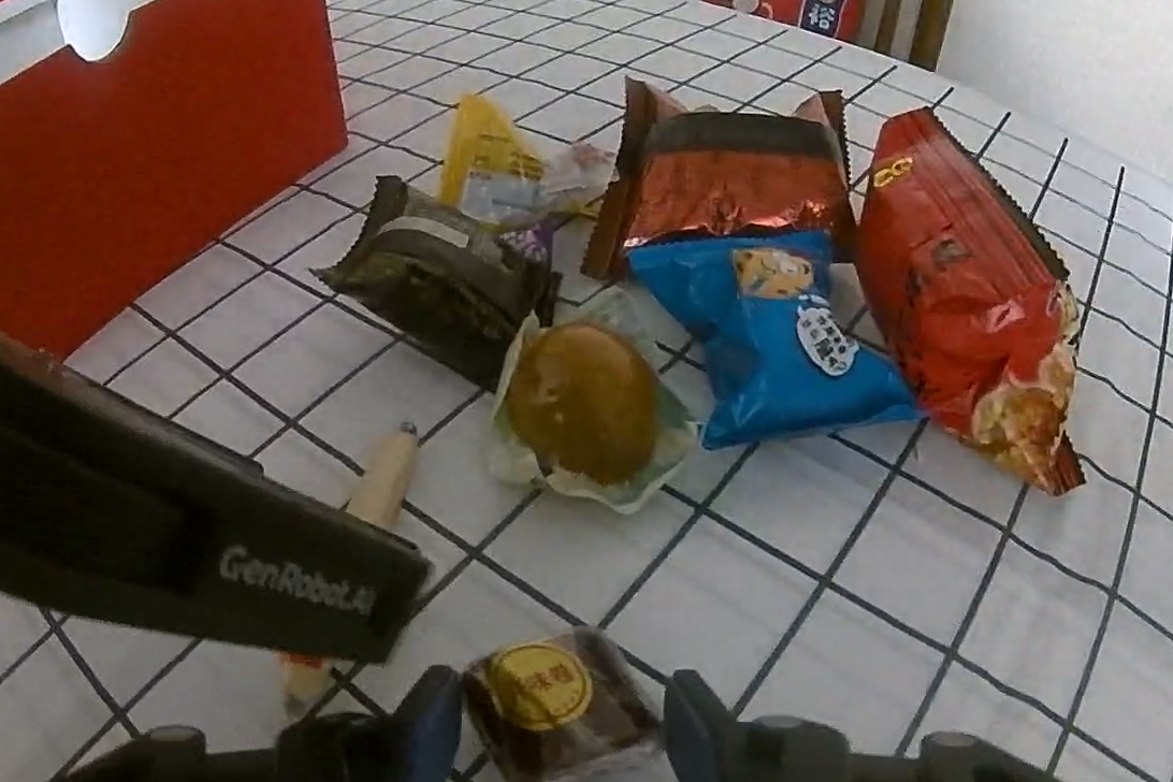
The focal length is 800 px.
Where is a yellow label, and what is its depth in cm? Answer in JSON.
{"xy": [542, 686], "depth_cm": 13.4}
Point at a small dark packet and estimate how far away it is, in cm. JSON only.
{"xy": [423, 264], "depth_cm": 21.1}
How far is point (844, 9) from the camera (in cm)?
81.9
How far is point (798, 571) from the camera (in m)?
0.20
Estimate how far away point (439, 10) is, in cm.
46.2
